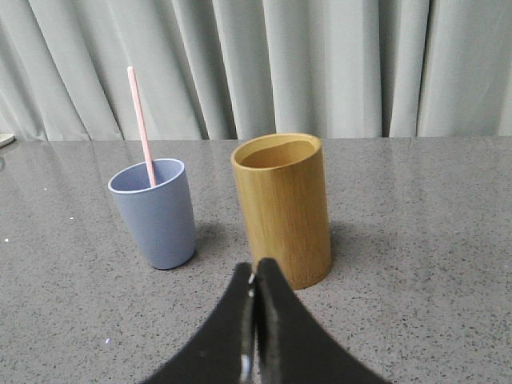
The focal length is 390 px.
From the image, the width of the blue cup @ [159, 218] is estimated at 70 millimetres.
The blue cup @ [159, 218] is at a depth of 390 millimetres.
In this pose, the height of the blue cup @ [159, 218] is 106 millimetres.
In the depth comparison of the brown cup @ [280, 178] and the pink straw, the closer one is the brown cup.
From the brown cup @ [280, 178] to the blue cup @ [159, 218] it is 142 millimetres.
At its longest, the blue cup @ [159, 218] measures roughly 119 millimetres.
